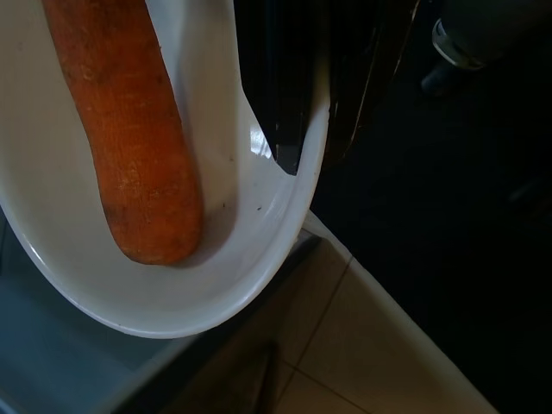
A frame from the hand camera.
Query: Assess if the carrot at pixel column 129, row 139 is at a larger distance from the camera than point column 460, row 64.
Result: no
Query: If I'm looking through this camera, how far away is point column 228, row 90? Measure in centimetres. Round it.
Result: 13 cm
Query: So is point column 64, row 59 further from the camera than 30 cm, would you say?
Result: no
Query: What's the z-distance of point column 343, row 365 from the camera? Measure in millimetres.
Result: 800 mm
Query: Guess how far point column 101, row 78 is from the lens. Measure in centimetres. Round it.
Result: 11 cm
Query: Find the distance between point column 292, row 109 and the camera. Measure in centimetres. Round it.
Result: 7 cm
